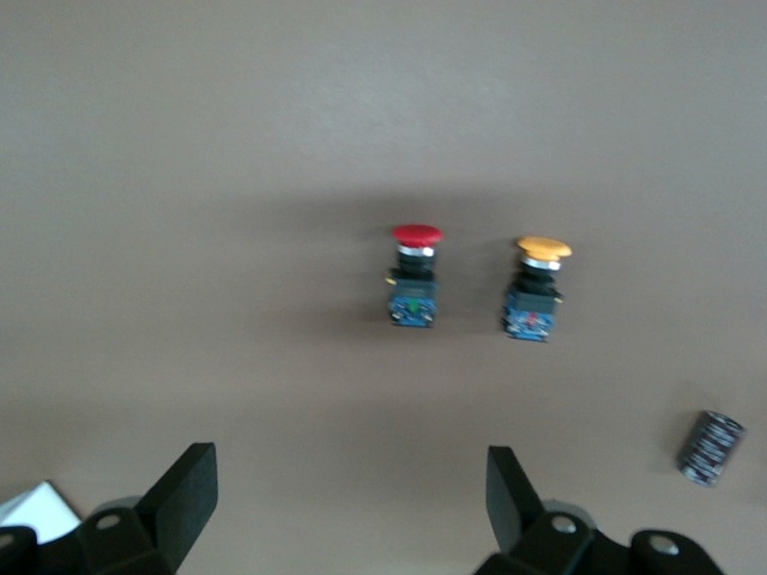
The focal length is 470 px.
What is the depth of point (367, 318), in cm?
40.2
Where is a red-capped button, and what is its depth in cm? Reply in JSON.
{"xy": [414, 279], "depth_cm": 36.2}
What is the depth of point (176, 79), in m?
0.348
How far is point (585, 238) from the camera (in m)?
0.378
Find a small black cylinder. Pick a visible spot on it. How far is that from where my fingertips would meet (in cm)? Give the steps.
Where the fingertips would meet: pixel (356, 458), depth ~ 16.4 cm
Small black cylinder: pixel (710, 448), depth ~ 40.9 cm
Ahead = object depth - fingertip depth = 40.9 - 16.4 = 24.5 cm
Right of the fingertips ~ 29.9 cm
Down from the fingertips ~ 8.2 cm
Straight-line distance = sqrt(ahead**2 + right**2 + down**2) = sqrt(24.5**2 + 29.9**2 + 8.2**2) = 39.5 cm
